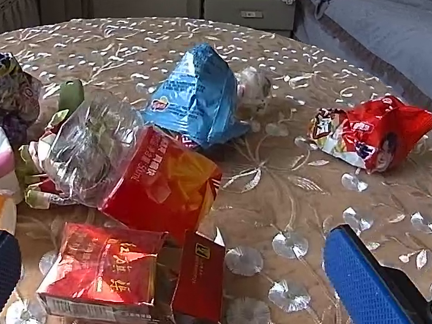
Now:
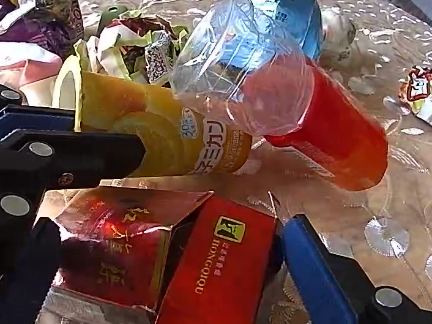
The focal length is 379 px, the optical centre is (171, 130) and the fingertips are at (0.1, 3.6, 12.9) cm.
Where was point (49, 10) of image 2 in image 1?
[1, 107]
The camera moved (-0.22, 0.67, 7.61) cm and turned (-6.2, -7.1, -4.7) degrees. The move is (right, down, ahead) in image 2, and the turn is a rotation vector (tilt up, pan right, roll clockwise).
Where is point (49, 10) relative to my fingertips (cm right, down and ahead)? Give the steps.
Match in image 1: (1, 107)
Lens distortion: too large to triangulate
Depth by eye ≈ 24.3 cm
Right of the camera ≈ -8.5 cm
Down from the camera ≈ -8.3 cm
From the fingertips = (right, down, depth) − fingertips = (-8.5, -8.3, 24.3) − (0.1, 3.6, 12.9) = (-8.6, -11.9, 11.4) cm
Between the fingers? no
